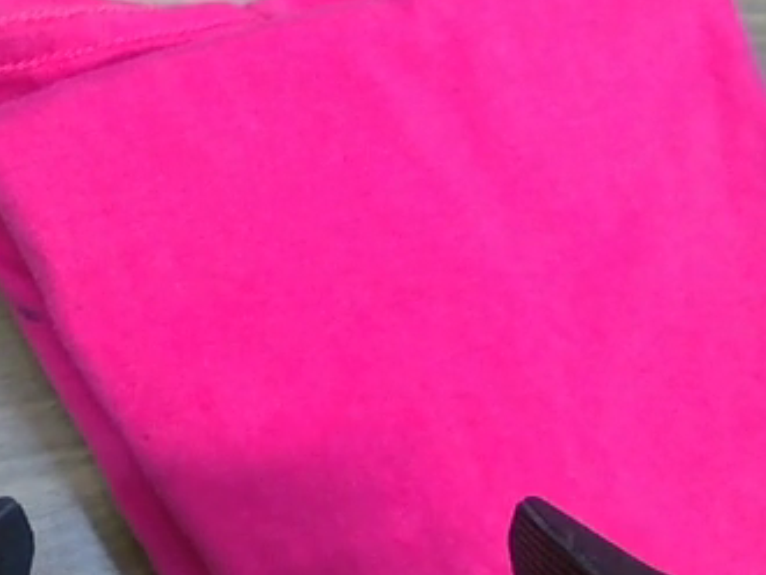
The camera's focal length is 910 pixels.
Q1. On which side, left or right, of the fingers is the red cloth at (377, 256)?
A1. Right, judging by the image.

